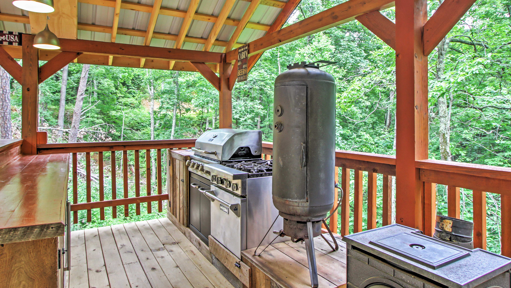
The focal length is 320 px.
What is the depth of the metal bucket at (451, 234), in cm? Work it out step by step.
Edges: (435, 227), (472, 236)
True size: about 21.0 cm
Size in pixels = sqrt((472 - 435)^2 + (236 - 227)^2) = 38 px
Depth = focal length * true size / size in pixels = 320 * 21.0 / 38 = 176.8 cm
